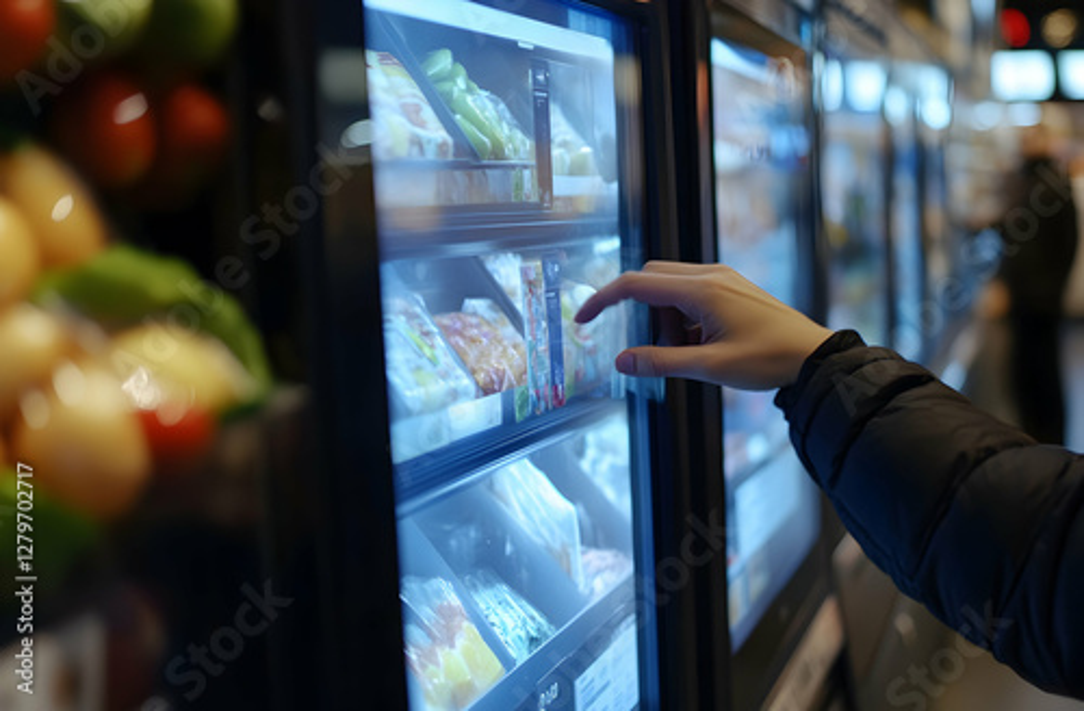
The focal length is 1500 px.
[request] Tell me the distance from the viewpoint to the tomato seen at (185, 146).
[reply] approx. 32.8 in
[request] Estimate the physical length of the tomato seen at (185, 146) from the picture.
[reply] approx. 2.8 in
